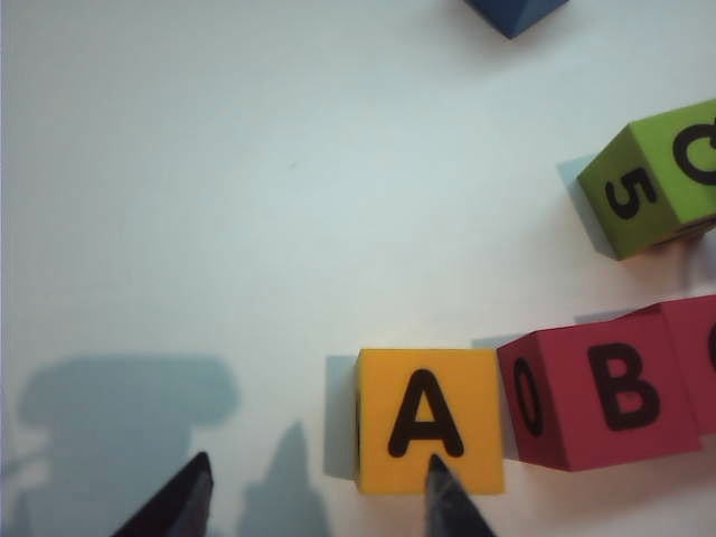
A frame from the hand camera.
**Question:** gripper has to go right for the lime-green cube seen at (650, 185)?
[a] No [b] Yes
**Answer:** [b]

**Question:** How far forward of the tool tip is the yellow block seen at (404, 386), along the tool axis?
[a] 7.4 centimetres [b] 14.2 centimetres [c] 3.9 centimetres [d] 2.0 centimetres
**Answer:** [a]

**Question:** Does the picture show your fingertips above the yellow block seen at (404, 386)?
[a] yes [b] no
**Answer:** [b]

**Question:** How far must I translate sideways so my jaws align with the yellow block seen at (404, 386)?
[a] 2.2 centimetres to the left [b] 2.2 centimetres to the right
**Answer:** [b]

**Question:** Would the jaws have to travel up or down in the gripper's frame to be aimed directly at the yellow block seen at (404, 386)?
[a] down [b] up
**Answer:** [a]

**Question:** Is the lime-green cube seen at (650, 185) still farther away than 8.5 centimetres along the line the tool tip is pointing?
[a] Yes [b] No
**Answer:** [a]

